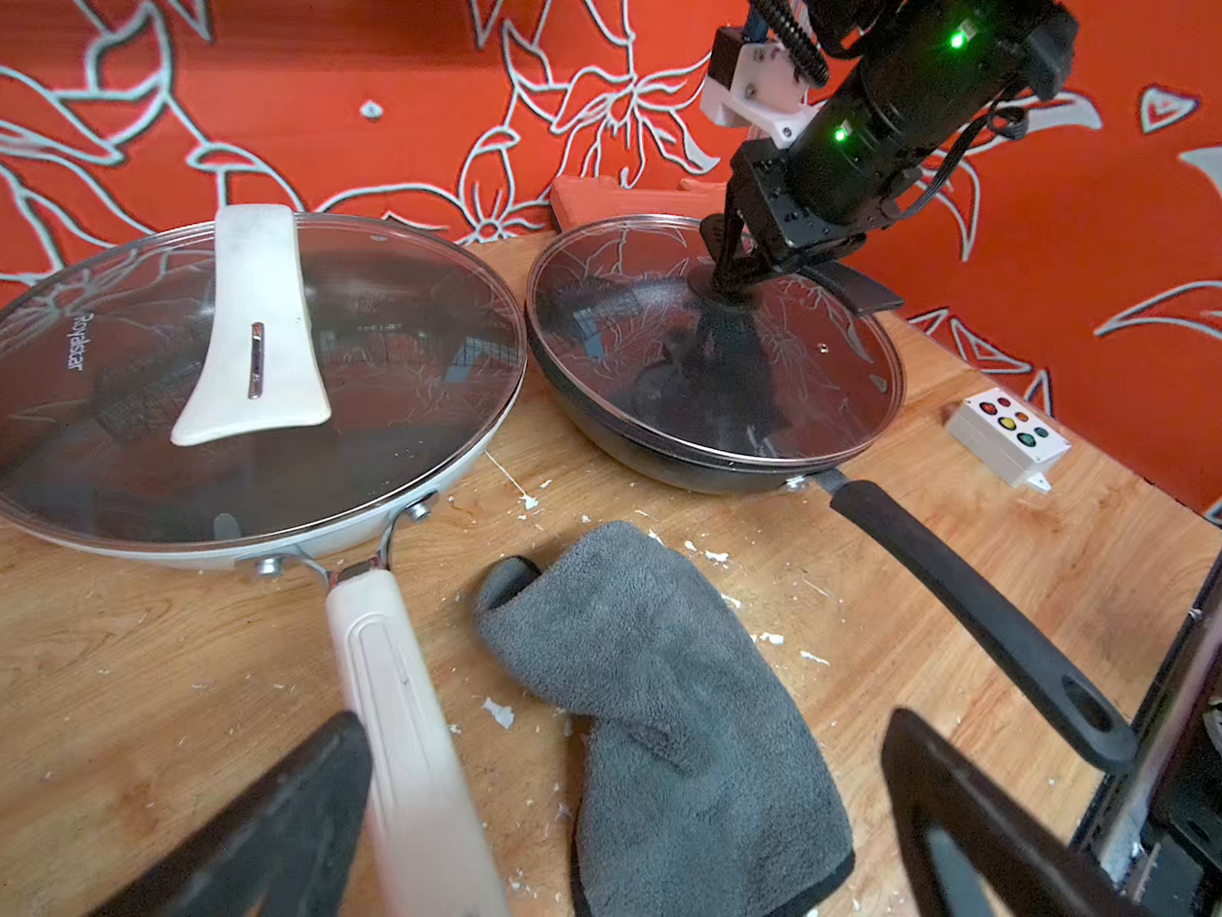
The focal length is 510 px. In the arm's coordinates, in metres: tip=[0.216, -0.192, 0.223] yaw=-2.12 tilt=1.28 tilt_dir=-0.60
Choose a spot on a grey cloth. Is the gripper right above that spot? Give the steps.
Grey cloth: at (712, 819)
Spot straight below the gripper: (558, 901)
Gap right in the picture ≈ 0.074 m
Gap up in the picture ≈ 0.029 m
Picture right, in the arm's axes = (cos(yaw), sin(yaw)) = (cos(-2.12), sin(-2.12)) = (-0.522, -0.853)
Picture up, in the arm's axes = (-sin(yaw), cos(yaw)) = (0.853, -0.522)
Move = gap right * picture right + gap up * picture up = 0.074 * (-0.522, -0.853) + 0.029 * (0.853, -0.522) = (-0.014, -0.078) m
New position = tip + move = (0.216, -0.192) + (-0.014, -0.078) = (0.202, -0.270) m
Length of the move = sqrt((-0.014)^2 + (-0.078)^2) = 0.079 m
Lined up (within 0.02 m)? 0.079 >= 0.02, so no
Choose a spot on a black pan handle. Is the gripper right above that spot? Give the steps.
Black pan handle: at (1079, 711)
Spot straight below the gripper: (558, 901)
Gap right in the picture ≈ 0.217 m
Gap up in the picture ≈ 0.051 m
Picture right, in the arm's axes = (cos(yaw), sin(yaw)) = (cos(-2.12), sin(-2.12)) = (-0.522, -0.853)
Picture up, in the arm's axes = (-sin(yaw), cos(yaw)) = (0.853, -0.522)
Move = gap right * picture right + gap up * picture up = 0.217 * (-0.522, -0.853) + 0.051 * (0.853, -0.522) = (-0.070, -0.212) m
New position = tip + move = (0.216, -0.192) + (-0.070, -0.212) = (0.146, -0.404) m
Length of the move = sqrt((-0.070)^2 + (-0.212)^2) = 0.223 m
Lined up (within 0.02 m)? 0.223 >= 0.02, so no
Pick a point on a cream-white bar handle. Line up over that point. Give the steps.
Cream-white bar handle: at (259, 387)
Spot straight below the gripper: (558, 901)
Gap right in the picture ≈ -0.154 m
Gap up in the picture ≈ 0.147 m
Picture right, in the arm's axes = (cos(yaw), sin(yaw)) = (cos(-2.12), sin(-2.12)) = (-0.522, -0.853)
Picture up, in the arm's axes = (-sin(yaw), cos(yaw)) = (0.853, -0.522)
Move = gap right * picture right + gap up * picture up = -0.154 * (-0.522, -0.853) + 0.147 * (0.853, -0.522) = (0.206, 0.055) m
New position = tip + move = (0.216, -0.192) + (0.206, 0.055) = (0.422, -0.137) m
Length of the move = sqrt(0.206^2 + 0.055^2) = 0.213 m
Lined up already (within 0.02 m)? 0.213 >= 0.02, so no
